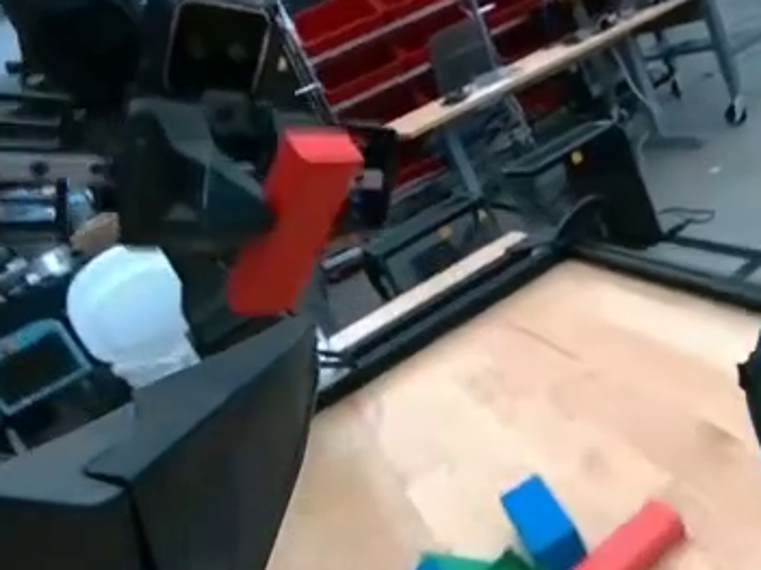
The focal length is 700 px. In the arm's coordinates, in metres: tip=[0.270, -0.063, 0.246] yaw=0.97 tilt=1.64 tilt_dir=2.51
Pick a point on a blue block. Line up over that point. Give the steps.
Blue block: pixel (547, 534)
Spot straight below the gripper: below the picture
Offset right in the picture ≈ -0.070 m
Offset up in the picture ≈ 0.230 m
Picture right, in the arm's axes = (cos(yaw), sin(yaw)) = (cos(0.97), sin(0.97)) = (0.565, 0.825)
Picture up, in the arm's axes = (-sin(yaw), cos(yaw)) = (-0.825, 0.565)
Move = offset right × picture right + offset up × picture up = -0.070 × (0.565, 0.825) + 0.230 × (-0.825, 0.565) = (-0.229, 0.072) m
Target = tip + move = (0.270, -0.063) + (-0.229, 0.072) = (0.041, 0.009) m
Length of the move = √((-0.229)² + 0.072²) = 0.240 m
Lined up before the move (within 0.02 m)? 0.240 ≥ 0.02, so no
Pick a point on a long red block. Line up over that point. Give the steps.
Long red block: pixel (649, 534)
Spot straight below the gripper: below the picture
Offset right in the picture ≈ -0.018 m
Offset up in the picture ≈ 0.223 m
Picture right, in the arm's axes = (cos(yaw), sin(yaw)) = (cos(0.97), sin(0.97)) = (0.565, 0.825)
Picture up, in the arm's axes = (-sin(yaw), cos(yaw)) = (-0.825, 0.565)
Move = offset right × picture right + offset up × picture up = -0.018 × (0.565, 0.825) + 0.223 × (-0.825, 0.565) = (-0.194, 0.111) m
Target = tip + move = (0.270, -0.063) + (-0.194, 0.111) = (0.076, 0.048) m
Length of the move = √((-0.194)² + 0.111²) = 0.224 m
Lined up before the move (within 0.02 m)? 0.224 ≥ 0.02, so no
